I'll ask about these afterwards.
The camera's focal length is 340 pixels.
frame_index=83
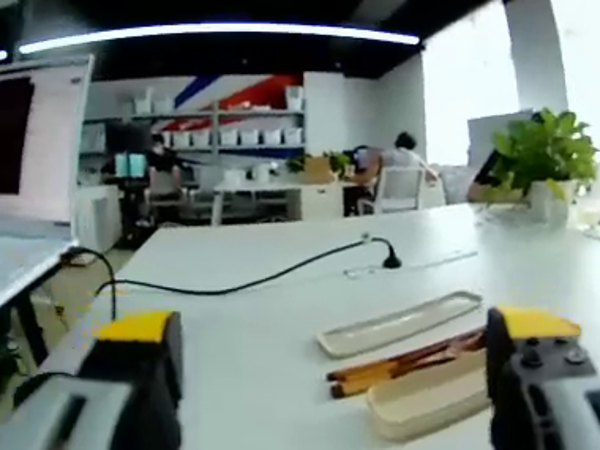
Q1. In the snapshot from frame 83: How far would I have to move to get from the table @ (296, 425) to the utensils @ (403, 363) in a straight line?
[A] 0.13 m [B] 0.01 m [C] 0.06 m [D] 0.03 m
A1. [A] 0.13 m

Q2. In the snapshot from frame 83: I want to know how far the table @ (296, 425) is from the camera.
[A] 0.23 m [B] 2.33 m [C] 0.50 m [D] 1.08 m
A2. [A] 0.23 m

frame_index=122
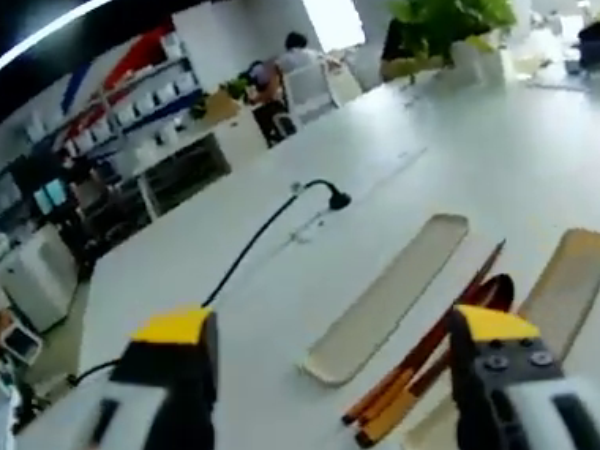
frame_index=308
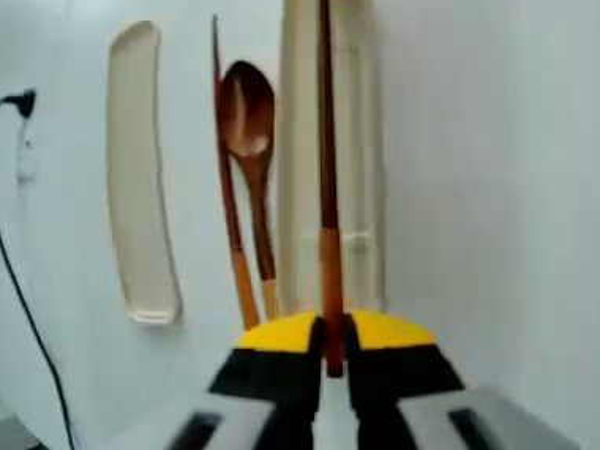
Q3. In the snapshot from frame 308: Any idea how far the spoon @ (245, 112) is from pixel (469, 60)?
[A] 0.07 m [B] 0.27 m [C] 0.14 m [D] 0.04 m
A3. [C] 0.14 m

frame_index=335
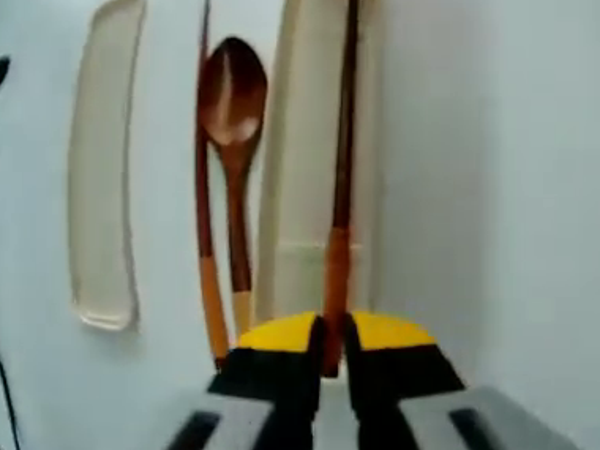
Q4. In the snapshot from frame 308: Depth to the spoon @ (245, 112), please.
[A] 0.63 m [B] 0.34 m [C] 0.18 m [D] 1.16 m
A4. [C] 0.18 m

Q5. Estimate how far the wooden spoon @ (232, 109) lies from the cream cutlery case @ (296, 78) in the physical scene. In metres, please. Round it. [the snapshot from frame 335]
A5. 0.04 m

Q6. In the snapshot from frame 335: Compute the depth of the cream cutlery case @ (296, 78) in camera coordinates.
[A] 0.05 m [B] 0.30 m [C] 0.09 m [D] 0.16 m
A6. [D] 0.16 m

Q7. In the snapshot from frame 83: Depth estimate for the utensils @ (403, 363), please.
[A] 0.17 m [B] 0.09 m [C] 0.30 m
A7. [C] 0.30 m

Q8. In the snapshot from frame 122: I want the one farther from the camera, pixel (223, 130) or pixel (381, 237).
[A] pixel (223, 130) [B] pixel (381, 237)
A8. [A] pixel (223, 130)

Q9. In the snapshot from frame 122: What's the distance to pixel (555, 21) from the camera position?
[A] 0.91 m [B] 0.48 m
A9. [A] 0.91 m

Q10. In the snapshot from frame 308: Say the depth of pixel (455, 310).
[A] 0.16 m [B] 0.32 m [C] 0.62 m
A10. [A] 0.16 m

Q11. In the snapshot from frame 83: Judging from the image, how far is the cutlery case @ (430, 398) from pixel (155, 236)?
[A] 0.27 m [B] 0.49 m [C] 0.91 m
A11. [C] 0.91 m

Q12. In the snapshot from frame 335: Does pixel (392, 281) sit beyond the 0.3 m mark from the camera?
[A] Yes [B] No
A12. [B] No

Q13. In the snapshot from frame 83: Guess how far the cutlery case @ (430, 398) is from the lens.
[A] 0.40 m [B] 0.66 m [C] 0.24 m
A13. [C] 0.24 m

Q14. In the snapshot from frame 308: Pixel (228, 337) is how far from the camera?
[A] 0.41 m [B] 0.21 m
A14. [B] 0.21 m

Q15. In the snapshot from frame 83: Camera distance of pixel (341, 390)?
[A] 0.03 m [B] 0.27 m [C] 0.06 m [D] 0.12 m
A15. [B] 0.27 m

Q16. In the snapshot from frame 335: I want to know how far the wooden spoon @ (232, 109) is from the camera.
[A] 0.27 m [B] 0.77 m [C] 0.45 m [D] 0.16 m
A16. [D] 0.16 m

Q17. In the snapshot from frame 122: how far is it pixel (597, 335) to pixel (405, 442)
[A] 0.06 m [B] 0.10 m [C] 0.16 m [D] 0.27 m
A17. [C] 0.16 m

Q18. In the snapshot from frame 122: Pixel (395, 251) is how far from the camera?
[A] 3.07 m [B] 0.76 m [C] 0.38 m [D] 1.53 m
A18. [C] 0.38 m

